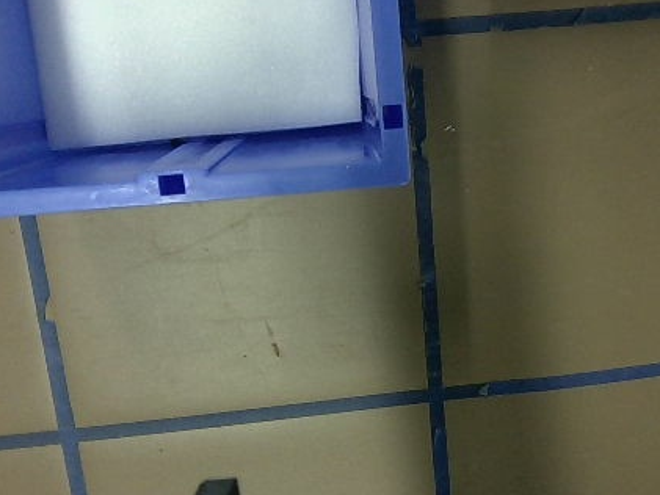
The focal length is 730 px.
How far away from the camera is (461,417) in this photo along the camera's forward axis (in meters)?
0.481

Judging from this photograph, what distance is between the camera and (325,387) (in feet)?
1.564

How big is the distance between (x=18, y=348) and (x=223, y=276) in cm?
13.5

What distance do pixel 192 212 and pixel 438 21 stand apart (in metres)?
0.187

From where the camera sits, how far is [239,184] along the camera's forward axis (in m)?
0.305

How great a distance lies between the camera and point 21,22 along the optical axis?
378mm

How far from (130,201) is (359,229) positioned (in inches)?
6.89

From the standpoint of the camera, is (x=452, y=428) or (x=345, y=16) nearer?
(x=345, y=16)

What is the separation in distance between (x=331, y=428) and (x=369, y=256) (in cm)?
12.0

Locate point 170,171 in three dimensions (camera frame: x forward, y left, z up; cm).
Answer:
(30.7, 6.5, 3.1)

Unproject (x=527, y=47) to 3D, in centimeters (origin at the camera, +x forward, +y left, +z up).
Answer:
(42.3, -11.8, 12.0)

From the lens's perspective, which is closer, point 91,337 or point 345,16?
point 345,16

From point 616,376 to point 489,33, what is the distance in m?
0.241

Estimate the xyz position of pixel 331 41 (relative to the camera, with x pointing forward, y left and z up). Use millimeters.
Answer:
(391, -1, 111)

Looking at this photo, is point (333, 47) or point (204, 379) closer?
point (333, 47)

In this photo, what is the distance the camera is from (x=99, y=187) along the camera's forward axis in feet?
1.012

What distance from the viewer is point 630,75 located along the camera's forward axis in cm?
42.5

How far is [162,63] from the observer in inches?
15.49

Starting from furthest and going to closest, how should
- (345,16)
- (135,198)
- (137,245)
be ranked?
(137,245), (345,16), (135,198)

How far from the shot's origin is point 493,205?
446 mm

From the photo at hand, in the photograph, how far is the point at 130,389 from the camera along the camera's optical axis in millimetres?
479

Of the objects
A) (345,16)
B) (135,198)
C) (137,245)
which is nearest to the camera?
(135,198)

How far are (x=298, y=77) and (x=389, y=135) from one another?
0.364ft
